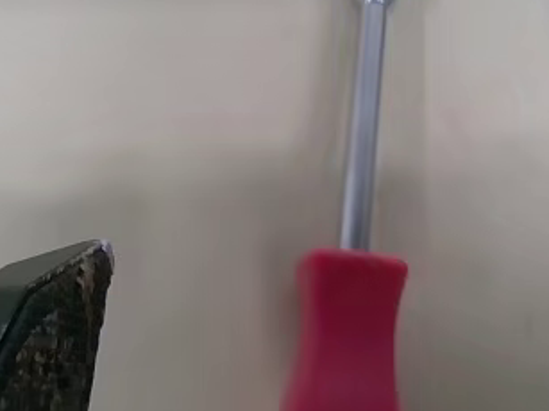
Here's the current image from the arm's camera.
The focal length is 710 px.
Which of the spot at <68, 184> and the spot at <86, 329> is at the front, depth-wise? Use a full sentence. Of the spot at <86, 329> and the spot at <68, 184>, the one nearer the lens is the spot at <86, 329>.
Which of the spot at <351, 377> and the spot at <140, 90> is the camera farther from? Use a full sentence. Between the spot at <351, 377> and the spot at <140, 90>, the one lying at greater depth is the spot at <140, 90>.
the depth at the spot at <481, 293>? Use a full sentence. The estimated depth of the spot at <481, 293> from the camera is 121 mm.
